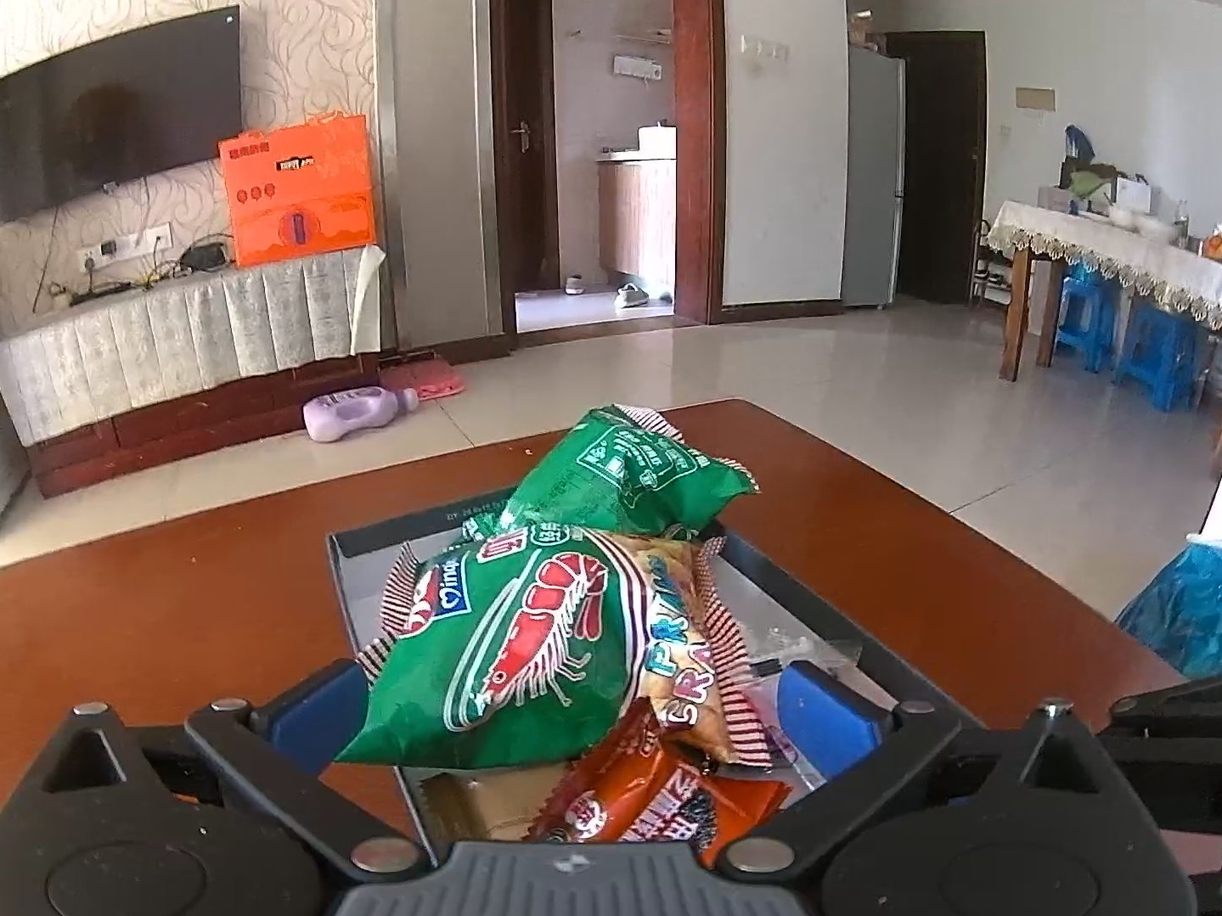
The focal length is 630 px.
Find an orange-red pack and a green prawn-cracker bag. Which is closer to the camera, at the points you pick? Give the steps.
Orange-red pack: at (300, 186), depth ~ 135.9 cm
Green prawn-cracker bag: at (521, 643), depth ~ 16.9 cm
Compare the depths: 16.9 < 135.9
Closer: green prawn-cracker bag
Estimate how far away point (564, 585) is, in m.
0.174
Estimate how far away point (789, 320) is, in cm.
270.6
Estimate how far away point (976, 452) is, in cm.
149.0
